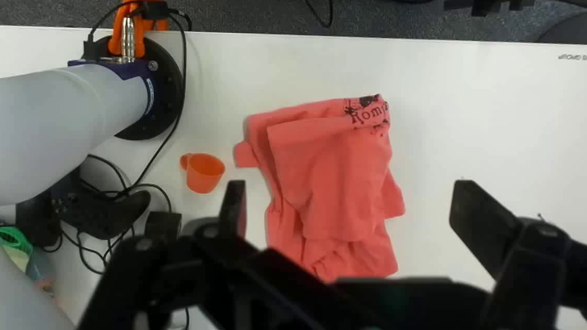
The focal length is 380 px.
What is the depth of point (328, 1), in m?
1.250
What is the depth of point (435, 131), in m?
0.586
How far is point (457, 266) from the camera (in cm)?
64.6
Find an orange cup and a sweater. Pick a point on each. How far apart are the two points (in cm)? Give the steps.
Orange cup: pixel (204, 173), depth: about 58.7 cm
Sweater: pixel (329, 174), depth: about 55.5 cm
Difference in the image plane: about 18.8 cm
Depth difference = 58.7 - 55.5 = 3.2 cm
Total distance = sqrt(difference in the image plane^2 + depth difference^2) = sqrt(18.8^2 + 3.2^2) = 19.1 cm
